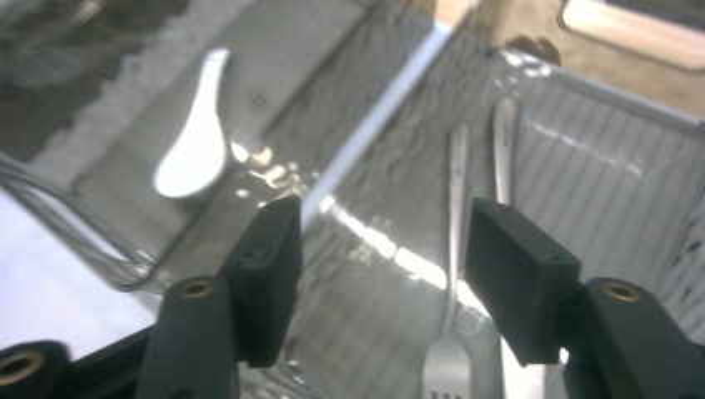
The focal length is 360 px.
### I'd like to know which is nearer the camera: the fork located at (453, 275) or the spot at pixel (534, 118).
The fork located at (453, 275) sits closer.

### For this image, determine the depth of the spot at pixel (621, 250).
That's 19.8 cm.

### Which is nearest the camera out of the spot at pixel (697, 286) and the spot at pixel (690, 206)?
I'd say the spot at pixel (697, 286).

### Find the depth of the spot at pixel (609, 173).
The camera is 21.6 cm from the spot at pixel (609, 173).

### dist the fork located at (453, 275) to the spot at pixel (697, 286)?
10.9 cm

### How far is the spot at pixel (497, 47) beyond the spot at pixel (175, 187) as seen from the camera?
The spot at pixel (497, 47) sits 4.3 cm further back.

### What distance separates the spot at pixel (621, 250) from the spot at pixel (534, 118)?
I get 9.4 cm.

